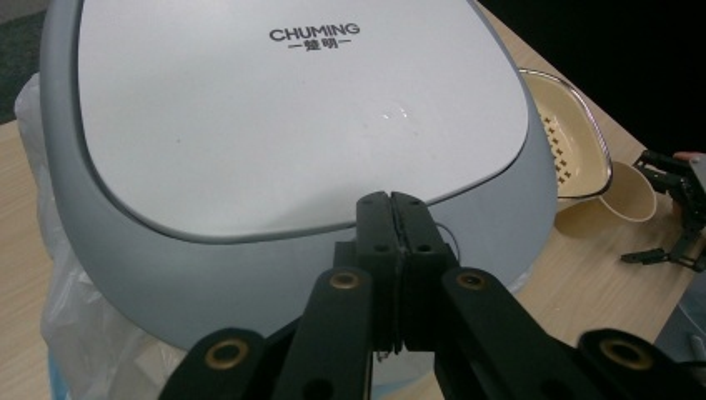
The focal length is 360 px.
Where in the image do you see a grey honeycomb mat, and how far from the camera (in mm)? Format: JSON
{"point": null, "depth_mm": null}
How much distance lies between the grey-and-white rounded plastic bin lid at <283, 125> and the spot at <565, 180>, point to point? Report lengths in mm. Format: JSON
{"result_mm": 307}
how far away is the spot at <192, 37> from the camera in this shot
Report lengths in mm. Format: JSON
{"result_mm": 133}
